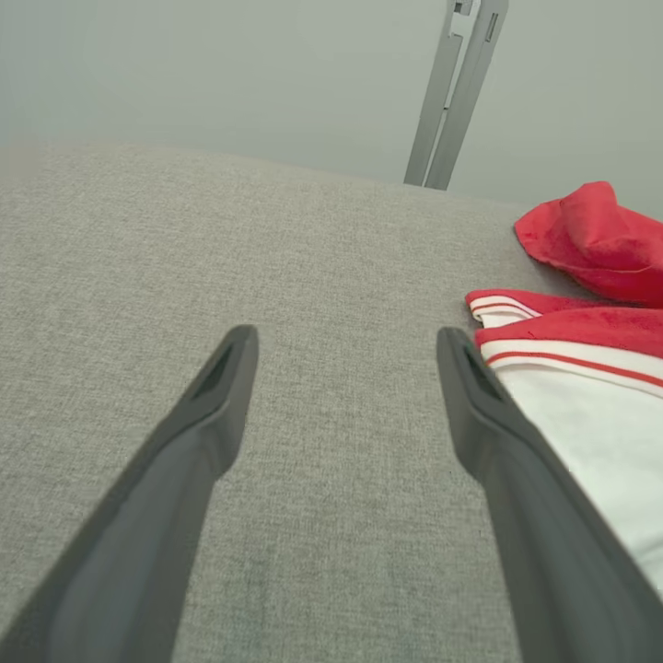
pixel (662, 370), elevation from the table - 3.6cm
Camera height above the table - 16.8cm
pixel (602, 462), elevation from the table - 1.7cm
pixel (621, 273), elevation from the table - 3.2cm
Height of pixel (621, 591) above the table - 11.4cm
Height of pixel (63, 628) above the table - 10.5cm
